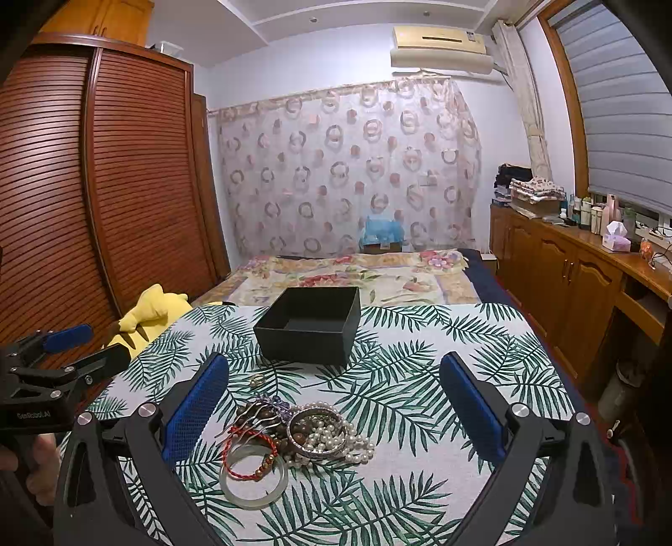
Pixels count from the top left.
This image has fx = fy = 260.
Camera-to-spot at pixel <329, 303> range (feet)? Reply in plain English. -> About 1.4ft.
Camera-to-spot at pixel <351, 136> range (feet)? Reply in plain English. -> About 6.3ft.
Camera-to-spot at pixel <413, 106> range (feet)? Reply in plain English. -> About 5.6ft.
